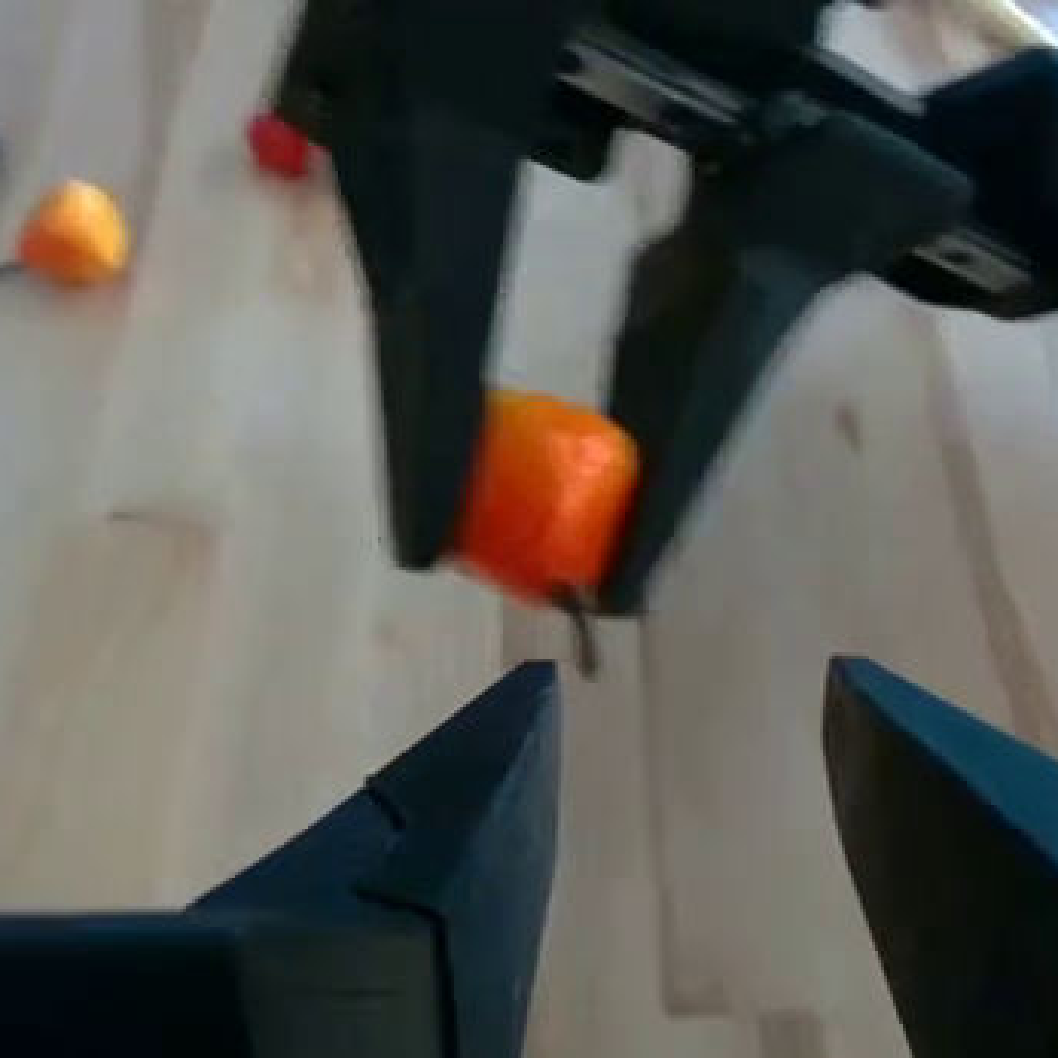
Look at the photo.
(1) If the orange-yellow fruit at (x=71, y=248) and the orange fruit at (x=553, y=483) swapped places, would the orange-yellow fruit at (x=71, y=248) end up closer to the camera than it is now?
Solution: yes
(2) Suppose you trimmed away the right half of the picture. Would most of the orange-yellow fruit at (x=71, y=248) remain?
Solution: yes
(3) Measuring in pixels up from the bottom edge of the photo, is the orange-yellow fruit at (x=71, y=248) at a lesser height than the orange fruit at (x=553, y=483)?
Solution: no
